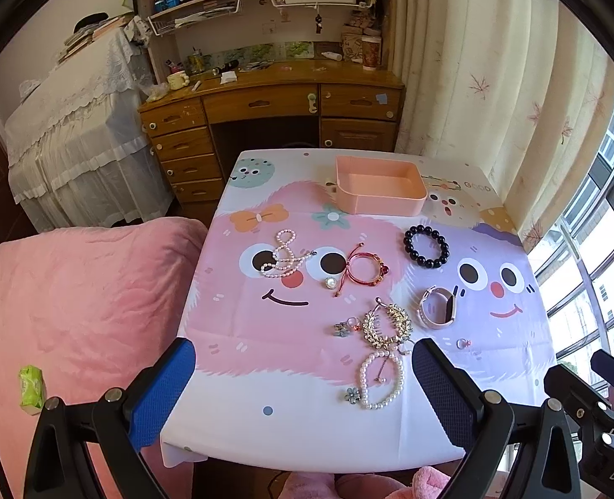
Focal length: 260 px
the charm at (351, 396) depth estimate - 287 mm
closer one (point (261, 435), the cloth at (235, 319)) - Point (261, 435)
depth margin point (394, 95) over the charms at (344, 327) - 527 mm
point (420, 250) camera depth - 423 mm
lens-to-point (369, 396) distance - 288 mm
lens-to-point (296, 238) distance - 448 mm
estimated depth of point (502, 346) - 306 mm
